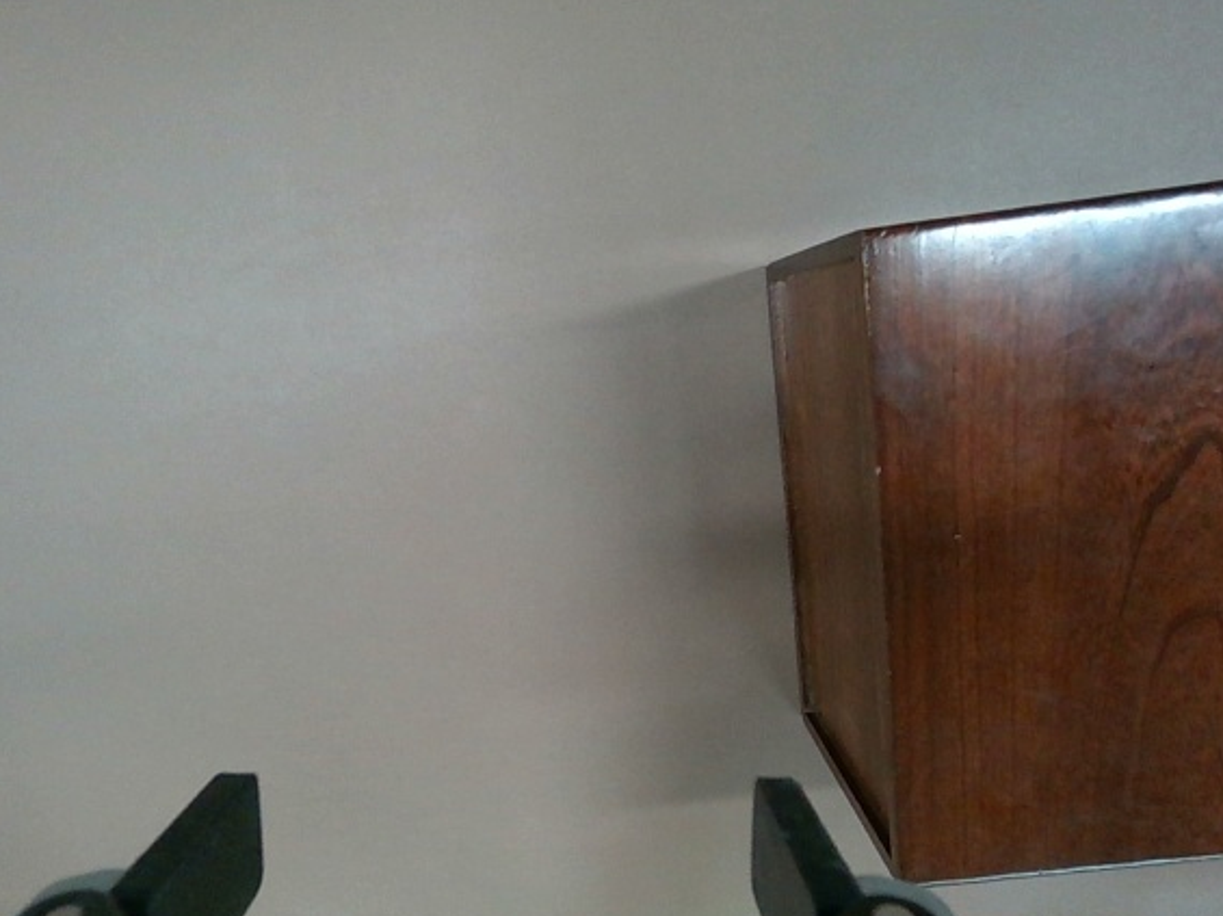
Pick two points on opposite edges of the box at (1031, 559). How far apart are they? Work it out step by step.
Physical span ≈ 33.7 cm
Endpoints: (1003, 213), (1057, 867)
Span in the image = √((1057 - 1003)² + (867 - 213)²) = 656 px
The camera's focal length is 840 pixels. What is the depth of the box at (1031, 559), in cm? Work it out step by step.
Depth = focal length · physical span / span in the image = 840 · 33.7 / 656 = 43.2 cm
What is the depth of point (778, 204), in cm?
58.1
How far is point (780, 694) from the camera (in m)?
0.65
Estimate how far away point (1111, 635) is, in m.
0.42
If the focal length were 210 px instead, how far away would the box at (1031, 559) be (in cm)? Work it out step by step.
Depth = focal length · physical span / span in the image = 210 · 33.7 / 656 = 10.8 cm
